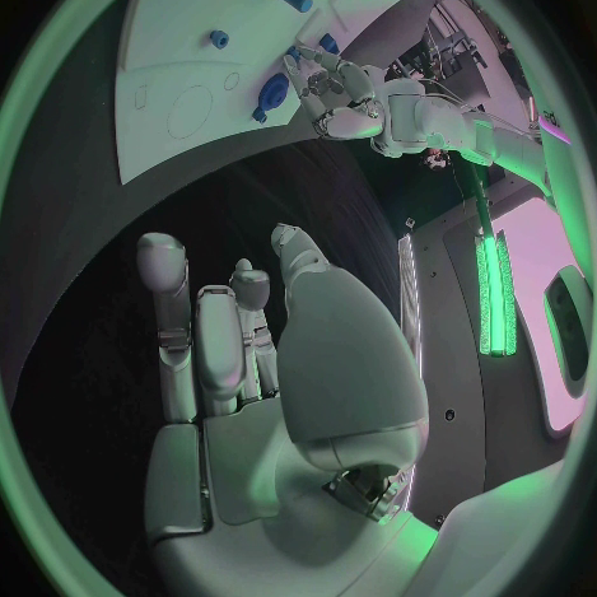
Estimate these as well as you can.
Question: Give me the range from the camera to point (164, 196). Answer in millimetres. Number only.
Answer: 203

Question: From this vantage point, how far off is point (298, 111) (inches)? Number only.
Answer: 13.4

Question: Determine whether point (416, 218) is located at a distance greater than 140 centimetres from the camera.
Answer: yes

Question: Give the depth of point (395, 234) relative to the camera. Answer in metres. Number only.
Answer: 2.845

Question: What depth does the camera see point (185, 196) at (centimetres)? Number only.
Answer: 24.3

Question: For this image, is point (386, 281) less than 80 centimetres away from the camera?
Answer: no

